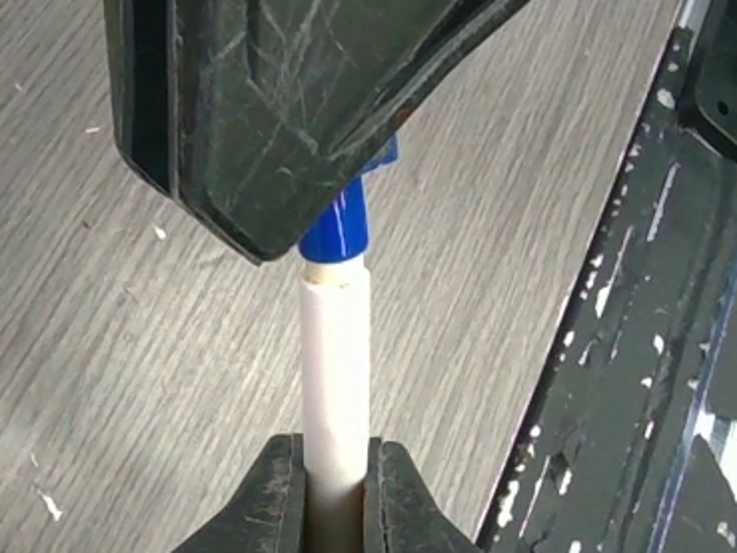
**Tell me the distance between the surface at column 608, row 494 and the surface at column 80, row 478. Tell me briefly.**
I get 17.1 centimeters.

**As seen in the photo, which lies farther from the camera: the surface at column 608, row 494 or the surface at column 80, row 478? Tell me briefly.**
The surface at column 608, row 494 lies farther out.

**For the surface at column 378, row 272 and the surface at column 602, row 184, whose distance to the camera is larger? Tell me briefly.**
The surface at column 602, row 184 sits farther back.

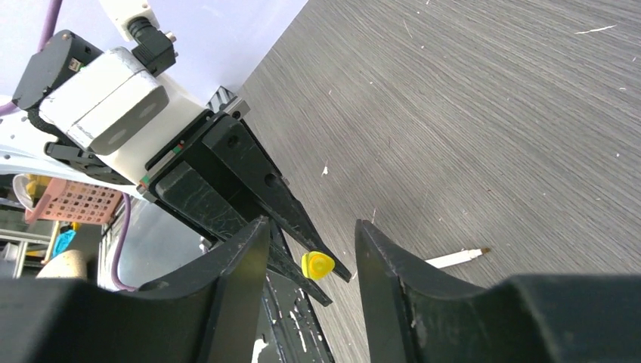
**Tell me the distance between the surface at column 272, row 298 and the surface at column 323, row 249. Tell me briefly.**
I get 24.7 centimeters.

**As seen in the photo, which lies farther from the camera: the surface at column 272, row 298 or the surface at column 482, row 156? Tell me briefly.**
The surface at column 272, row 298 lies farther out.

**For the surface at column 400, row 192 and the surface at column 47, row 187, whose distance to the camera is larger? Tell me briefly.**
The surface at column 47, row 187 sits farther back.

